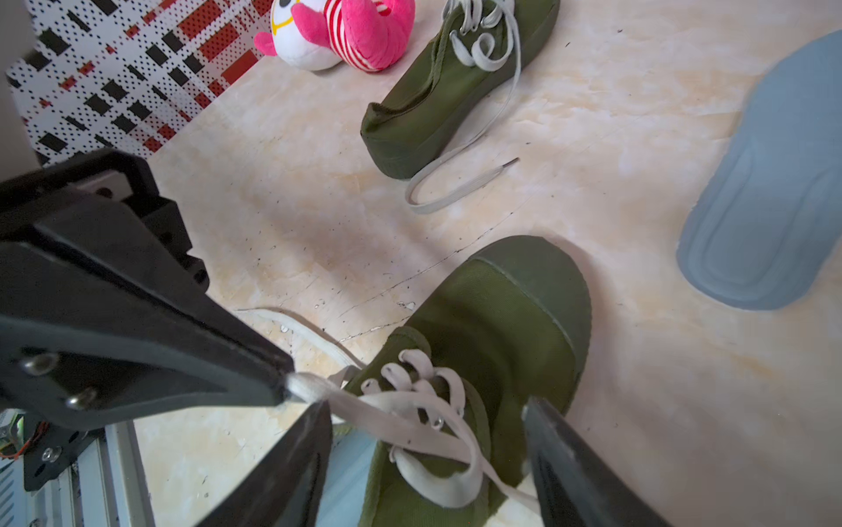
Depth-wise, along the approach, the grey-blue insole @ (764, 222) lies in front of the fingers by 0.115 m.
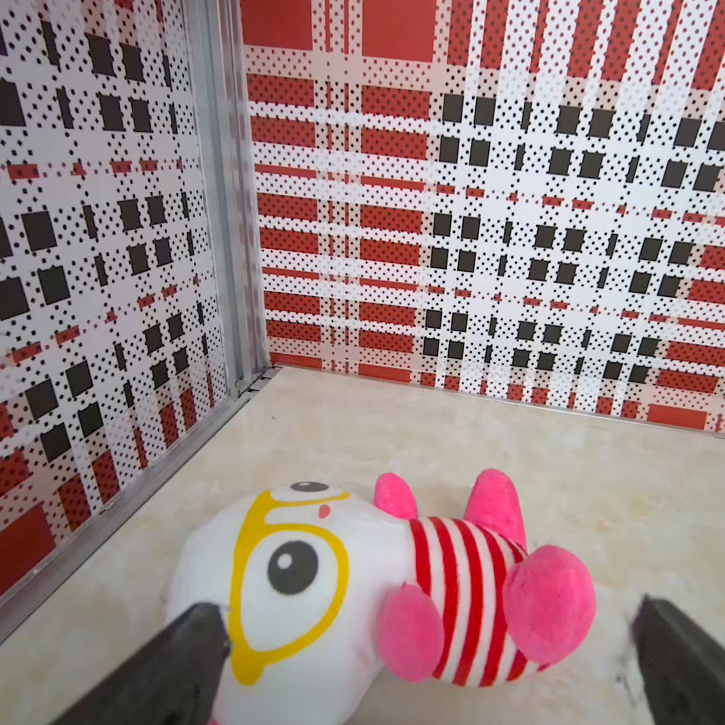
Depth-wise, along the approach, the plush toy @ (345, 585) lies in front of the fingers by 0.064 m.
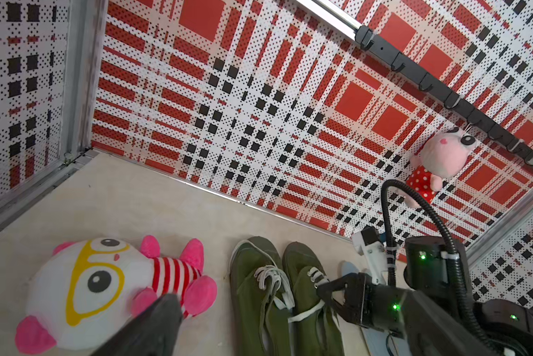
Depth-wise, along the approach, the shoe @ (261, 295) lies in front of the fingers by 0.190 m.
